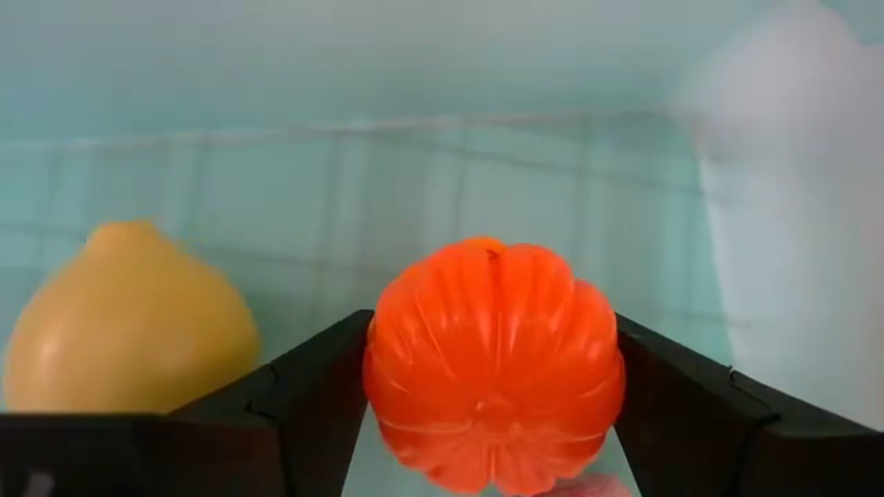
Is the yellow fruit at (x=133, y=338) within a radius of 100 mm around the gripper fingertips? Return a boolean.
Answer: True
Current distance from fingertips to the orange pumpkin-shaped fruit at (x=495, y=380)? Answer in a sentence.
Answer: The orange pumpkin-shaped fruit at (x=495, y=380) lies roughly 3.3 cm from the fingertips.
